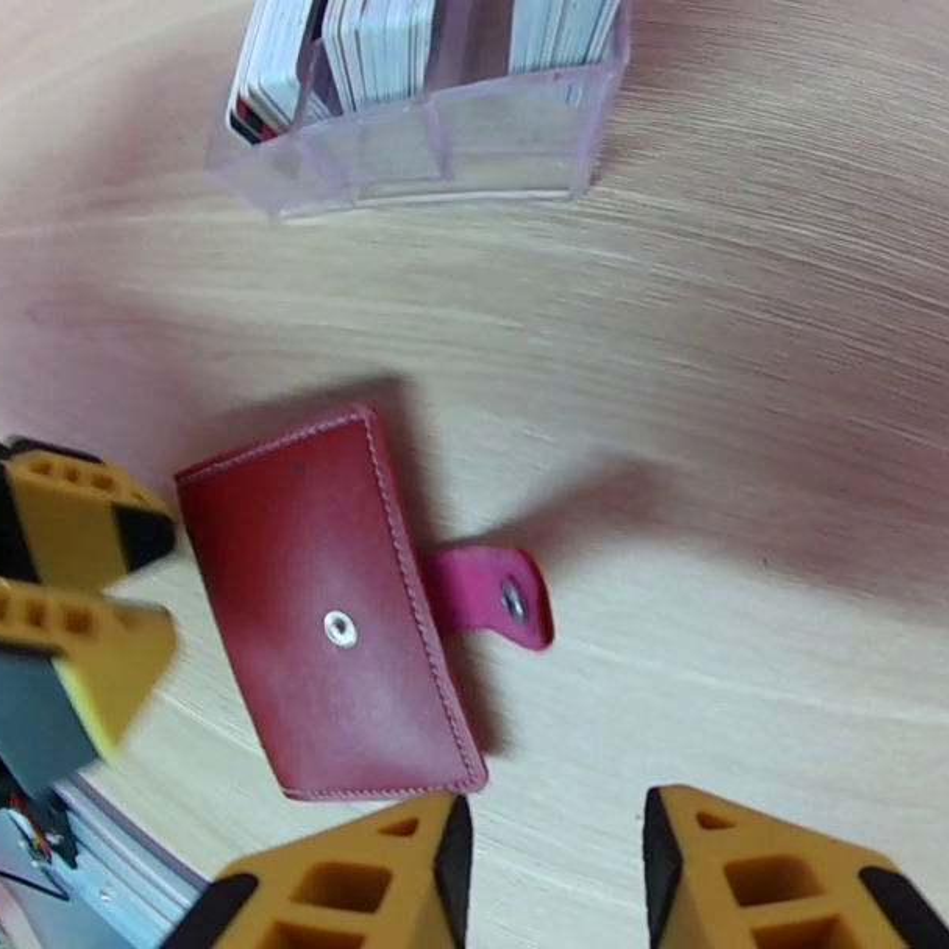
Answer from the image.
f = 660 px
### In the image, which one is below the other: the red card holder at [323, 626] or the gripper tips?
the gripper tips

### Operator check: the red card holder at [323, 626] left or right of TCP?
left

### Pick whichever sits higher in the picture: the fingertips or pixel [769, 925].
the fingertips

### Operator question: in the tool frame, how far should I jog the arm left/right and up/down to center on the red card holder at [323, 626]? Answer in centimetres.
left: 6.1, then down: 2.1

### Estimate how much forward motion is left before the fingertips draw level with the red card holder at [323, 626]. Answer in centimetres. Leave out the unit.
7.1

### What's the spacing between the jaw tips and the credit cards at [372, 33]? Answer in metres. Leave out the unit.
0.127

